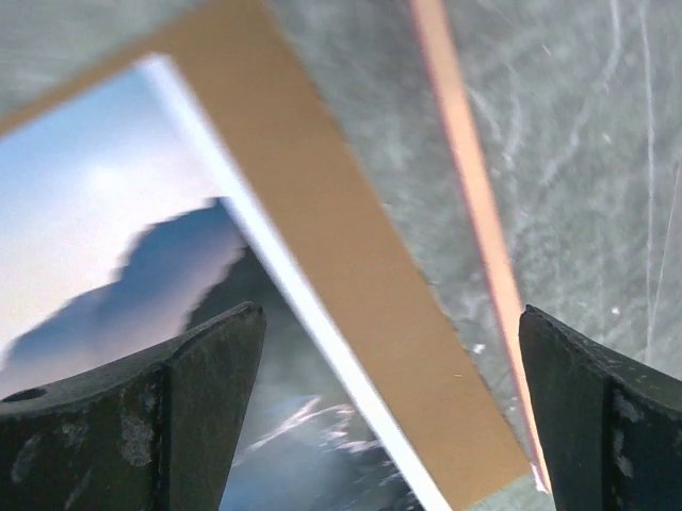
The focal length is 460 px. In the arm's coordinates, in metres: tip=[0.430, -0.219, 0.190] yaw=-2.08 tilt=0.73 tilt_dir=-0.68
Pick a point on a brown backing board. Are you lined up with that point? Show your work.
Brown backing board: pixel (225, 47)
Going straight down, the gripper lands at: (363, 243)
Error right in the picture ~ -0.084 m
Error up in the picture ~ 0.122 m
Picture right, in the arm's axes = (cos(yaw), sin(yaw)) = (cos(-2.08), sin(-2.08)) = (-0.487, -0.873)
Picture up, in the arm's axes = (-sin(yaw), cos(yaw)) = (0.873, -0.487)
Move = error right * picture right + error up * picture up = -0.084 * (-0.487, -0.873) + 0.122 * (0.873, -0.487) = (0.147, 0.014) m
New position = tip + move = (0.430, -0.219) + (0.147, 0.014) = (0.577, -0.205) m
Distance to move = sqrt(0.147**2 + 0.014**2) = 0.148 m
Lined up (within 0.02 m)? 0.148 >= 0.02, so no
